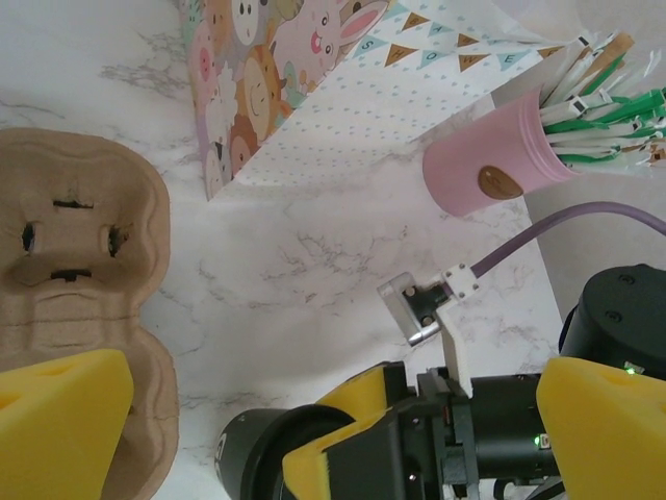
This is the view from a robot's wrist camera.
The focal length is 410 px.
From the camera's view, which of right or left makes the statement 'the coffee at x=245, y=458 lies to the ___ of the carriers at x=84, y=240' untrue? left
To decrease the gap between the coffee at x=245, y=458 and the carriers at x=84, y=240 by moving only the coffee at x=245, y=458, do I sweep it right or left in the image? left
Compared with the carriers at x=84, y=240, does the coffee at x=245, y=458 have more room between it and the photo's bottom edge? no
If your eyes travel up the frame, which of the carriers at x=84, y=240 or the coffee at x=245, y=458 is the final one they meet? the carriers
